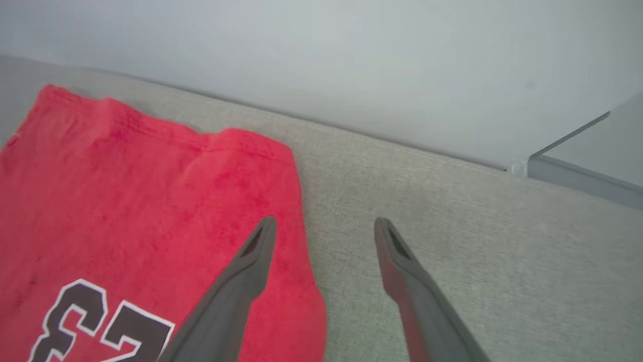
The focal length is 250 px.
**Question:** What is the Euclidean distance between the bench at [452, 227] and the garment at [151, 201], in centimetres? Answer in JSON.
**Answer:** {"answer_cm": 26.0}

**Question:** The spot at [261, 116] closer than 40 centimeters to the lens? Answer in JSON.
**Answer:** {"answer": true}

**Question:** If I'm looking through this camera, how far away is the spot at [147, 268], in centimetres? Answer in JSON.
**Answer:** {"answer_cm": 19.3}

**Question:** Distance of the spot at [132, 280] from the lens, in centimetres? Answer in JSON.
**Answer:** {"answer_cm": 18.9}

